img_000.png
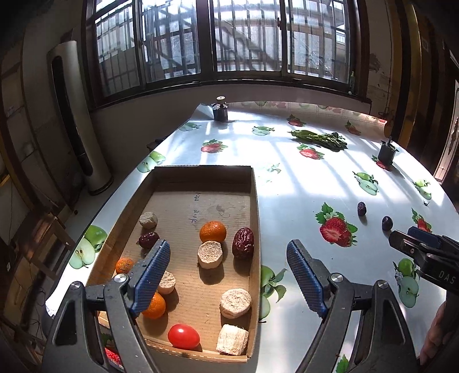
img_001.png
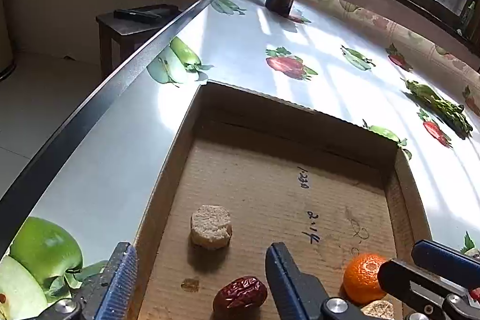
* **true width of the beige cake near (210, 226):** 1.0 inches
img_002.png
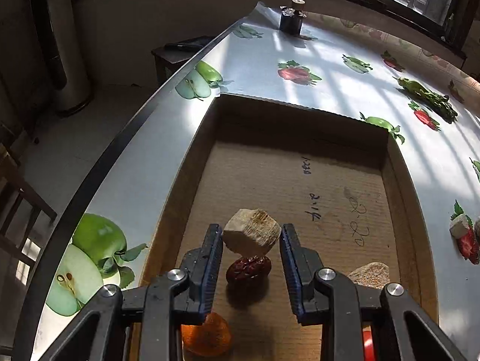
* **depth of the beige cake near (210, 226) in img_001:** 6.9 inches
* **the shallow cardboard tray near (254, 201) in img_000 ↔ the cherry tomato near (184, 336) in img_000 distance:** 8.0 inches
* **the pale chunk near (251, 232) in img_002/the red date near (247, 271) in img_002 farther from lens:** the red date
